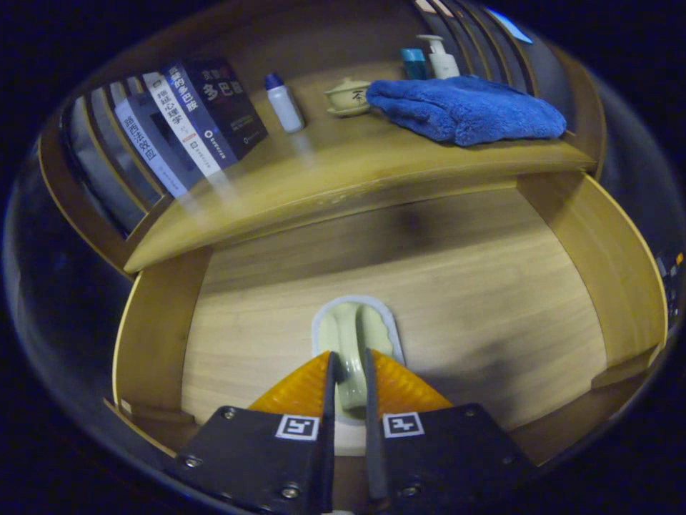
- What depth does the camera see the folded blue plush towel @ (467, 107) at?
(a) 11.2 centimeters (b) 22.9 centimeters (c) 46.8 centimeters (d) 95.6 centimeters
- (a) 11.2 centimeters
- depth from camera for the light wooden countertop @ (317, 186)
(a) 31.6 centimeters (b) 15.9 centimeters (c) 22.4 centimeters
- (b) 15.9 centimeters
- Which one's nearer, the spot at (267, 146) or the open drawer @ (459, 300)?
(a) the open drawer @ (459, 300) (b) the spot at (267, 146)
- (a) the open drawer @ (459, 300)
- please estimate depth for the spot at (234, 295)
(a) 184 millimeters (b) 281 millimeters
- (b) 281 millimeters
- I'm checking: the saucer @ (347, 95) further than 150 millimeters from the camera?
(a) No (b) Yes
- (b) Yes
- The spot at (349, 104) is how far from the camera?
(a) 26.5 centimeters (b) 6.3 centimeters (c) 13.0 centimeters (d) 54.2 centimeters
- (a) 26.5 centimeters
